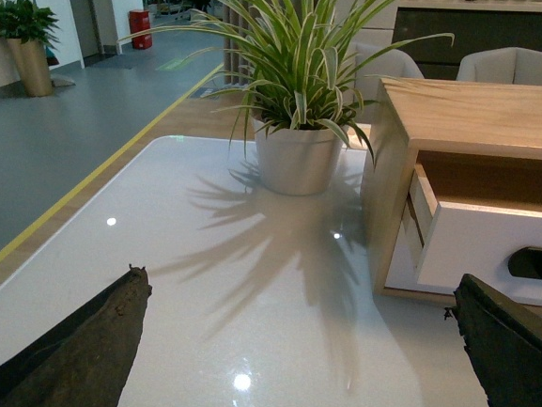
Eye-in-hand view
Q: I'd like the distance from the camera to the potted striped-leaf plant at (301, 96). Report lengths in centimeters. Digits only.
A: 52.1
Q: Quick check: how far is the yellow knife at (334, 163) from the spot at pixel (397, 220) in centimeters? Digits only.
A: Not in this picture
